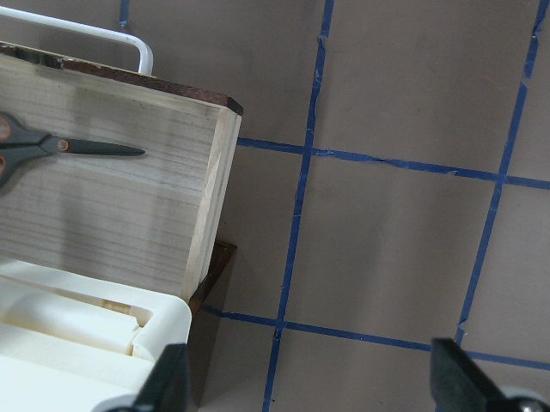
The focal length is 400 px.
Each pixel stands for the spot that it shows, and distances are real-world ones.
Question: Please give distance of point column 401, row 304 from point column 283, row 16.
Answer: approximately 39.0 centimeters

Question: What depth does the camera see point column 516, row 45 at?
Answer: approximately 45.0 centimeters

Question: Depth estimate for point column 207, row 39, please.
Answer: approximately 47.6 centimeters

